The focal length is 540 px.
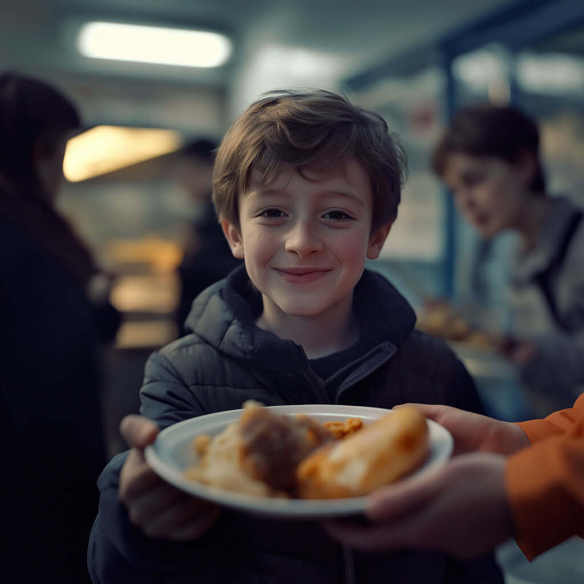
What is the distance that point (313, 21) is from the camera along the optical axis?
113 inches

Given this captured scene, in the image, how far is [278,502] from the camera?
36 centimetres

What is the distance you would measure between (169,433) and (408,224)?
82.4 inches

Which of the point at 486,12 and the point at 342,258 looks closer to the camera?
the point at 342,258

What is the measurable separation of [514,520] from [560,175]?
1.92m

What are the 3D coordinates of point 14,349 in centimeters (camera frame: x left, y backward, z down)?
(45, -88, 9)

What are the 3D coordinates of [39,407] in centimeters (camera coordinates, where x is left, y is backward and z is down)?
(41, -89, 19)

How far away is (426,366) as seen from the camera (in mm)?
658

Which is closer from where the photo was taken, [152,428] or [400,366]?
[152,428]

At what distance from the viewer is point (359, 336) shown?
65cm

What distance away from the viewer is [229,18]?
3.44 m

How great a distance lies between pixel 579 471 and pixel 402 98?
2546mm

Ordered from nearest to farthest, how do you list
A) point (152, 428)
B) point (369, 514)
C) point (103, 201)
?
point (369, 514)
point (152, 428)
point (103, 201)

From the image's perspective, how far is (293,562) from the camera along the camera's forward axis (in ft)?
1.75

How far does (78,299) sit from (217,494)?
721 mm

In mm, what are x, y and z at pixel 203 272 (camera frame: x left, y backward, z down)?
(219, -1349, -48)

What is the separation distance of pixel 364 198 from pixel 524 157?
1.06 meters

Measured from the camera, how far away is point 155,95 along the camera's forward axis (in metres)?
3.84

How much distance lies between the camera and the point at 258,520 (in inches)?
20.5

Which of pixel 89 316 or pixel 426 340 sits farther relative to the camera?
pixel 89 316

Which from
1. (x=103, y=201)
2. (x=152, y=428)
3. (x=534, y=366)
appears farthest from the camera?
(x=103, y=201)

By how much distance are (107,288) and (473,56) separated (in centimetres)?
187

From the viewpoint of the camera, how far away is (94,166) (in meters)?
1.37
